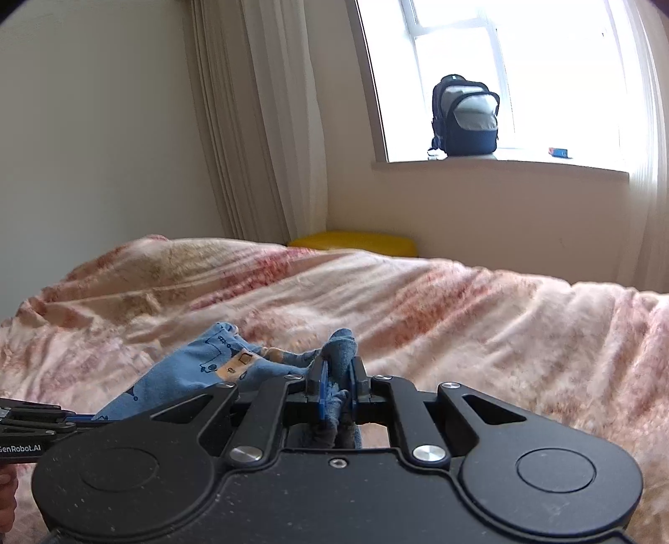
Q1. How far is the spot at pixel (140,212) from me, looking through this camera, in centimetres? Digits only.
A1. 176

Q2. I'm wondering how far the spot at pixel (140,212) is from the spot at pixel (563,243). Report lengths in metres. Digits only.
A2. 2.47

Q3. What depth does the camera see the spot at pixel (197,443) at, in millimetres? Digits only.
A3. 56

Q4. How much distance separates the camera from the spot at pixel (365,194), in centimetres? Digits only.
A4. 167

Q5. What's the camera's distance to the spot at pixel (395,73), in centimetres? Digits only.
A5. 151

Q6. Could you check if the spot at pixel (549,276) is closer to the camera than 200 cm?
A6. Yes.

